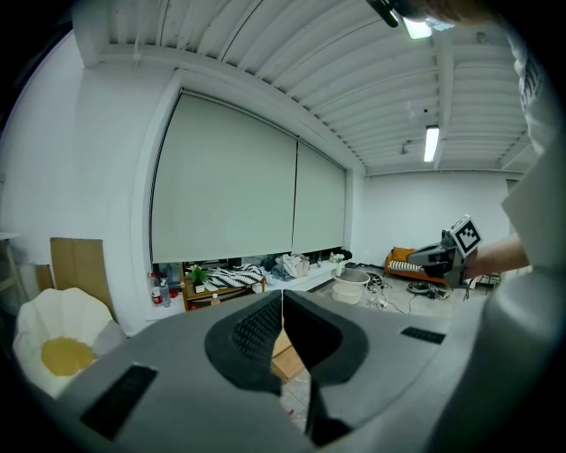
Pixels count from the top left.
[request] Could you estimate how far the surface at (221, 122) is from the camera?
[reply] 1.2 m.
[request] How far is the surface at (395, 236) from me, looking through this camera?
[reply] 3.0 m.
[request] Let me know the depth of the surface at (378, 198).
[reply] 3.3 m.
